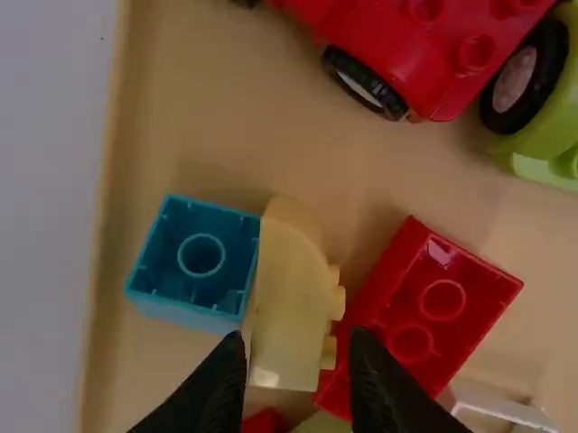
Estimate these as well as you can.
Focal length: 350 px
1. Looking at this photo, what's the depth of the spot at pixel <439, 102>? In m, please. Return JSON.
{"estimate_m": 0.087}
2. Please tell me whether the curved pale yellow block at pixel <291, 293> or the spot at pixel <102, 267> is farther from the camera. Return JSON.
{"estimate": "spot at pixel <102, 267>"}
3. Relative to the camera, is the spot at pixel <76, 382> nearer than the red block at pixel <433, 307>? Return JSON.
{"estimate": false}
4. From the camera, how far is the spot at pixel <376, 33>? In m, please. Return JSON.
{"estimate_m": 0.079}
5. Say how far the spot at pixel <76, 382> is from the spot at pixel <439, 102>. In m, please. Return JSON.
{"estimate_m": 0.168}
6. Find the depth of the teal block at pixel <200, 256>. In m, please. Return JSON.
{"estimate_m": 0.107}
7. What's the depth to the spot at pixel <310, 185>? In m, please. Return JSON.
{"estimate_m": 0.117}
8. What is the distance between the teal block at pixel <200, 256> and the red block at pixel <433, 307>, measured point to point? In m, please. Return JSON.
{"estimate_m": 0.072}
